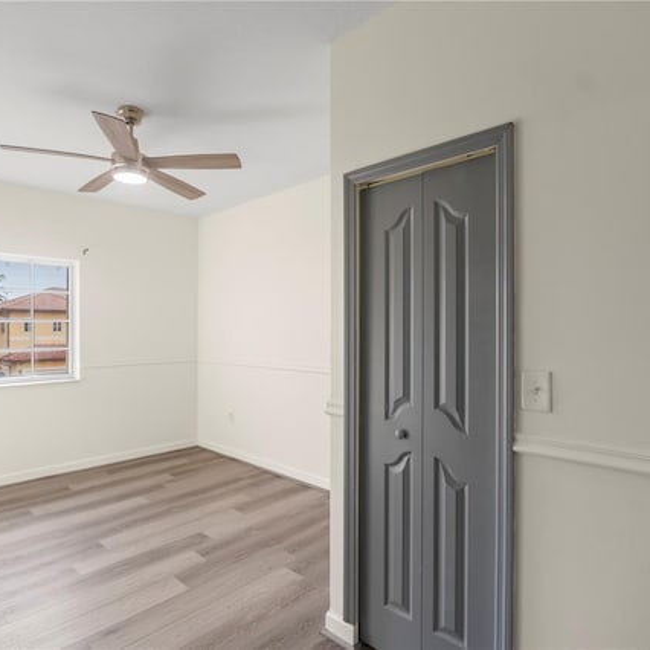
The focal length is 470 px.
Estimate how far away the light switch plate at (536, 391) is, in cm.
147.5
